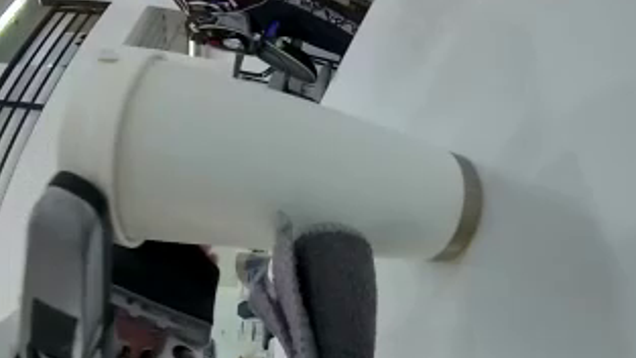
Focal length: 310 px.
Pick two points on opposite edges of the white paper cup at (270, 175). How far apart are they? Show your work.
Real size ≈ 6.4 cm
Opposite edges: (256, 246), (286, 96)
Size in the image = sqrt((286 - 256)^2 + (246 - 96)^2) = 153 px
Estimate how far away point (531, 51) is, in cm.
12.5
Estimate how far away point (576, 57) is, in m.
0.10
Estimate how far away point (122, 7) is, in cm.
265.7
